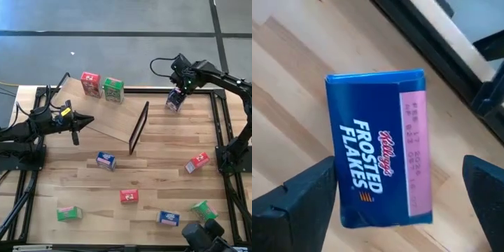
lateral delta fingertips to the black rail at (454,85)
Answer:
Roughly 55mm right.
Estimate how far the blue box at (378,168) sits to the left or right of the gripper tips.
Answer:
That's 12mm left.
gripper cam: up or down to line up with the black rail at (454,85)?
Answer:
Go up.
How far in front of the tool tip does the black rail at (454,85) sit along the tool axis, ignoring sideways offset?
Answer:
That'd be 112mm.
